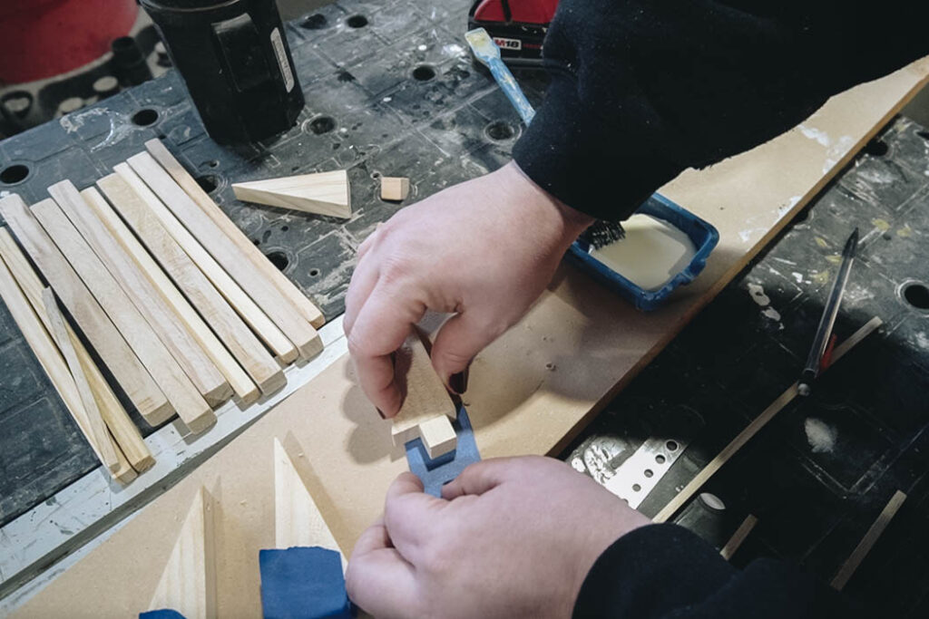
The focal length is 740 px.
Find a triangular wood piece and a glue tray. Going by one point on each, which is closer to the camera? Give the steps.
Triangular wood piece: at (297, 508), depth ≈ 40.2 cm
Glue tray: at (686, 276), depth ≈ 45.9 cm
Compare the depths: 40.2 < 45.9
Closer to the camera: triangular wood piece
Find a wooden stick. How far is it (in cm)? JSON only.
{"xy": [126, 319], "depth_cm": 46.4}
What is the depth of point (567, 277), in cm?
50.0
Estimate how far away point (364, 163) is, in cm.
56.8
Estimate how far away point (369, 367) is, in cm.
39.6
